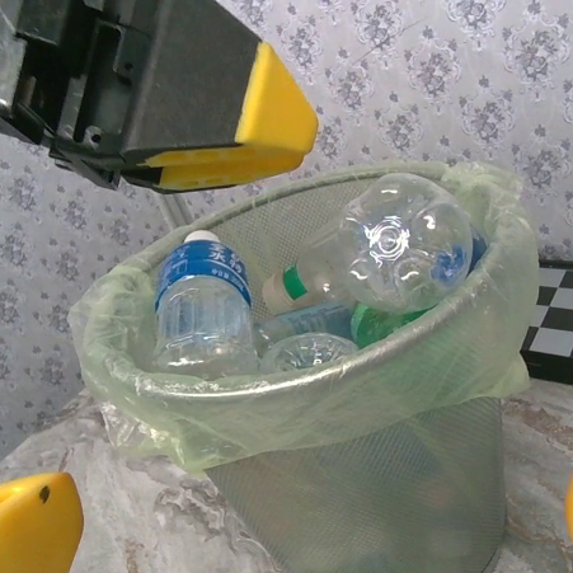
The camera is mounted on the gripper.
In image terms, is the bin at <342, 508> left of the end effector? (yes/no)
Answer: No
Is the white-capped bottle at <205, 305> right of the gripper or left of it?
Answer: To line up with the white-capped bottle at <205, 305>, the gripper must shift left.
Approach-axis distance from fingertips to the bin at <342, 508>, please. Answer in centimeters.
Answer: Depth-wise, along the approach, the bin at <342, 508> lies in front of the fingers by 13.8cm.
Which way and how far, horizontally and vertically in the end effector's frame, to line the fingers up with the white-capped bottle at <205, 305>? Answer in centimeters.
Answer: To line the gripper up with the white-capped bottle at <205, 305> in its own frame, it should move 6.7cm left and 5.3cm down.
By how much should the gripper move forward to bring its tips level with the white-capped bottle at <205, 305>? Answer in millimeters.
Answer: Counting only the direction the gripper points, the white-capped bottle at <205, 305> is ahead of the jaw tips by 195mm.
